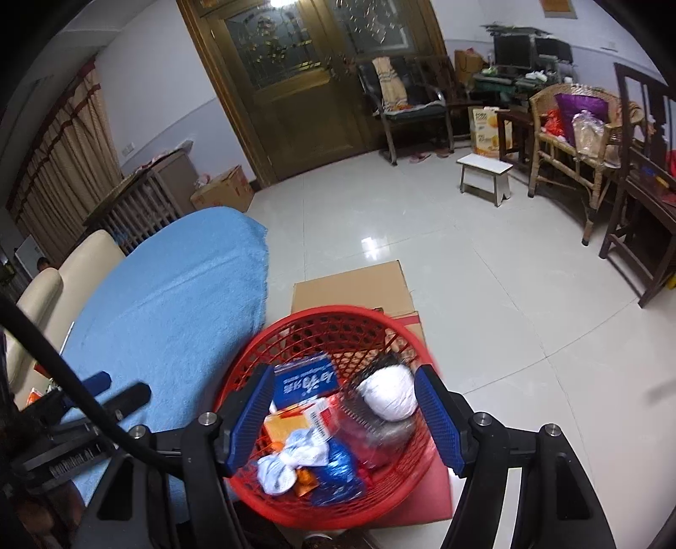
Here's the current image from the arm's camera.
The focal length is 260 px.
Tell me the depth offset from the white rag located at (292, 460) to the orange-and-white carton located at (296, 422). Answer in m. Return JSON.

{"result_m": 0.044}

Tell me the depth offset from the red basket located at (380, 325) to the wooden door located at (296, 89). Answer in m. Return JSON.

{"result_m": 1.501}

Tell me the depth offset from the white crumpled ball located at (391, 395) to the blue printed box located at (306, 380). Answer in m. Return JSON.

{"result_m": 0.058}

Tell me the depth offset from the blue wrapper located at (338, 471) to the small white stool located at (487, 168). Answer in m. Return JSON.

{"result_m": 0.885}

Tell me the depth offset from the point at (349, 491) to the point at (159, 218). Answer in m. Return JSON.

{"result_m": 1.547}

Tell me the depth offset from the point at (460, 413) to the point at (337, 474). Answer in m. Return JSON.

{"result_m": 0.136}

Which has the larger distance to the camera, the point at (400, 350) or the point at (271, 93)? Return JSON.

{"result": "point at (271, 93)"}

